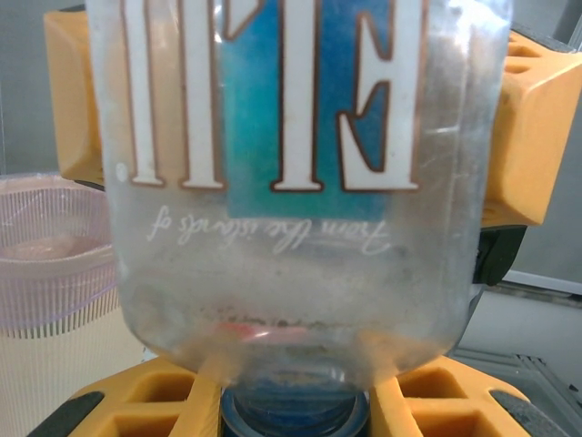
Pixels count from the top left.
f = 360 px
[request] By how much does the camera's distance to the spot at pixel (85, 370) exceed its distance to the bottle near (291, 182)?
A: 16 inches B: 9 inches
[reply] A
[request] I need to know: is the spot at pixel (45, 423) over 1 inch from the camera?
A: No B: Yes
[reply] B
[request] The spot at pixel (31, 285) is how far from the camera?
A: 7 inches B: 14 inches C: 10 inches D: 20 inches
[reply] B
